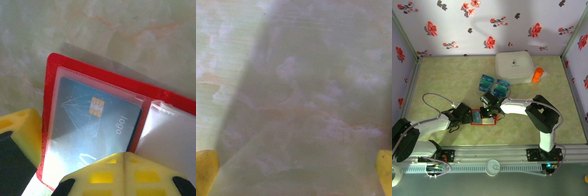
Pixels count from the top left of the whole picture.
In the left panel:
Query: Give the along-axis distance from the fingertip plane to the blue card at [97, 126].
Result: Approx. 1 centimetre.
Query: what correction lines the end effector up with the blue card at [97, 126]? horizontal and vertical
Result: Left 2 centimetres, up 2 centimetres.
Query: So is the red holder at [185, 102] left of the fingers, or right of them?
Result: Right.
